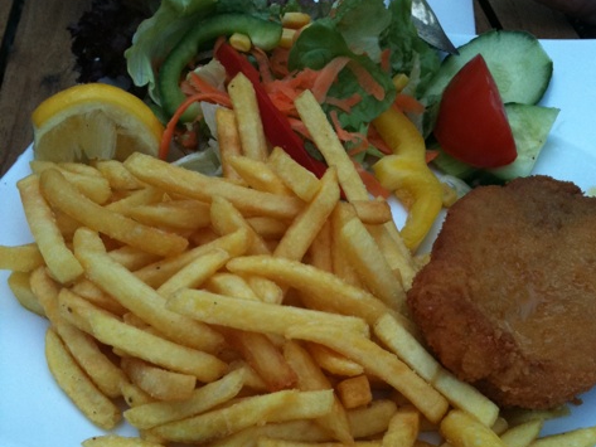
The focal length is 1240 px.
<question>Need depth of the salad garnish from the camera. Use millimetres. Number only.</question>
<answer>515</answer>
<question>How much distance separates the camera from the lemon wedge @ (93, 125) (millimetres)? Number only.</question>
<answer>457</answer>
<question>Ranking the spot at pixel (319, 334) and the red tomato slice @ (475, 118) by distance from the camera, which comes out farther?</question>
<answer>red tomato slice @ (475, 118)</answer>
<question>Say the depth of the spot at pixel (145, 74). Use millimetres. Number only.</question>
<answer>507</answer>
<question>Depth estimate for the spot at pixel (308, 222), please. Use millimetres. Number only.</question>
<answer>408</answer>
<question>Please tell me the depth of the spot at pixel (111, 129) as seen from the camera. Use millimetres. Number only.</question>
<answer>463</answer>
<question>how far apart the red tomato slice @ (475, 118) and the lemon wedge @ (93, 125)
Use millimetres. Number only.</question>
<answer>152</answer>
